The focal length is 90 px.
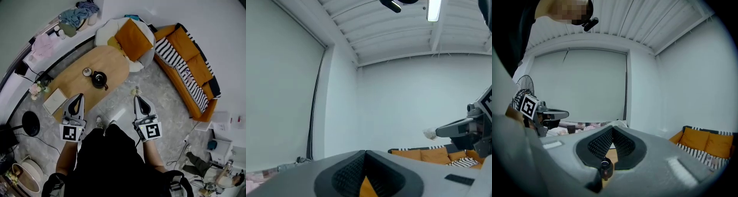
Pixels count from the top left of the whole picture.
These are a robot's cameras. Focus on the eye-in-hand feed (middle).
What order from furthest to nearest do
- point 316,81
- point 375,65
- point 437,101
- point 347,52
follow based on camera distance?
point 375,65 > point 347,52 > point 437,101 > point 316,81

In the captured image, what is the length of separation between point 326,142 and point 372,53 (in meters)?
2.152

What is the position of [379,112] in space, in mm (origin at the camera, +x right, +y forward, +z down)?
(239, 1901, 305)

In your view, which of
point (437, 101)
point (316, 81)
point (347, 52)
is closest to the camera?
point (316, 81)

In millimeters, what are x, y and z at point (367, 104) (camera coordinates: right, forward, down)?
(-47, 2062, 123)

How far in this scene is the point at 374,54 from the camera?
2.181 metres

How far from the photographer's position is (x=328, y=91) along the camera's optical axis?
122.7 centimetres

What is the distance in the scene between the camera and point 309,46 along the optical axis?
1.232 metres

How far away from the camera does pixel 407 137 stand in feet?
5.123

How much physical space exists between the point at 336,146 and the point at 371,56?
2122mm

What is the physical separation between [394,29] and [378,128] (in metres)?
2.032

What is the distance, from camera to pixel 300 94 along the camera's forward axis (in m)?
1.044

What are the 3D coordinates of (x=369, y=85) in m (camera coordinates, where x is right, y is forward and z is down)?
(0.023, 2.175, -0.305)

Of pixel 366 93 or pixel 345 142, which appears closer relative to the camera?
pixel 345 142

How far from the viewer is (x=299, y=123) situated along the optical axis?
94.1 centimetres

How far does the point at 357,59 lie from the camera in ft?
7.275

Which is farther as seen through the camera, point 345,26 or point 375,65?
point 375,65

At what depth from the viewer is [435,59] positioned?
177.1 centimetres

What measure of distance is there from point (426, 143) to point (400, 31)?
2194 millimetres

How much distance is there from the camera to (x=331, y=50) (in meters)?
1.483

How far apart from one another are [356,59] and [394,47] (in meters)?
0.965

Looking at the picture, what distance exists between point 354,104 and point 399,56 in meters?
1.497
